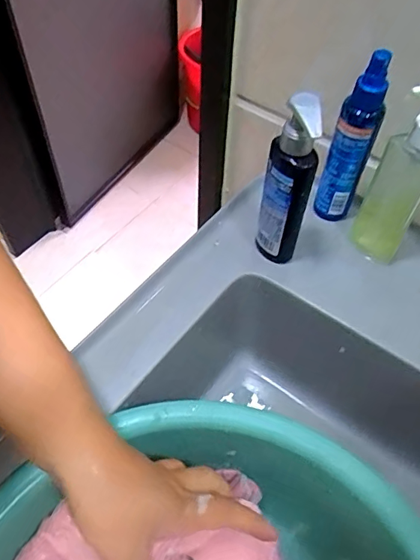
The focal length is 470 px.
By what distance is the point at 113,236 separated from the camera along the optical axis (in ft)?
5.469

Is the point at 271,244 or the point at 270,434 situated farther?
the point at 271,244

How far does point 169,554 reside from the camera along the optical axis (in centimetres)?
32.7

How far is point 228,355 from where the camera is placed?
0.534m

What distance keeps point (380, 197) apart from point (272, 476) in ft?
0.843

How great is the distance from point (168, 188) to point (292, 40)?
123.7 cm

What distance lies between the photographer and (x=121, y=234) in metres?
1.655

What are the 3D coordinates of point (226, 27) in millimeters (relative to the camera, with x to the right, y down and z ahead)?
(18, -272, 512)

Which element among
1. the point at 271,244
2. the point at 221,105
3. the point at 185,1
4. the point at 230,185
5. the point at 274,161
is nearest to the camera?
the point at 274,161

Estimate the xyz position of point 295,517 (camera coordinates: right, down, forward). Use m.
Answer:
(0.071, 0.197, 0.391)

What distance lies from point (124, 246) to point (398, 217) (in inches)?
52.18

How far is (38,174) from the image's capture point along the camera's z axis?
1462 mm

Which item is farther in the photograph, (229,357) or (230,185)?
(230,185)

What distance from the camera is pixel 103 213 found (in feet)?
5.615

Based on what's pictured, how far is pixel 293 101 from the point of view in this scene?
346 millimetres

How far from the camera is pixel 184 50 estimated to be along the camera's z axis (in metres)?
1.738

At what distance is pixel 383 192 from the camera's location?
42.0 cm

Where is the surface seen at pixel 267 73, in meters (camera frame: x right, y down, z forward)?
(0.071, -0.259, 0.596)

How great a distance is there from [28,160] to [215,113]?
39.45 inches

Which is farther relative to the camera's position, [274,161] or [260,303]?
[260,303]

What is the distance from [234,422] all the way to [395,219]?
0.231 meters

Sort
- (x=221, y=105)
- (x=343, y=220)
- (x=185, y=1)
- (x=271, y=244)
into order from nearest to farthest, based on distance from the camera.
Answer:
(x=271, y=244) → (x=343, y=220) → (x=221, y=105) → (x=185, y=1)

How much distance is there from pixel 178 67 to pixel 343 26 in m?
1.617
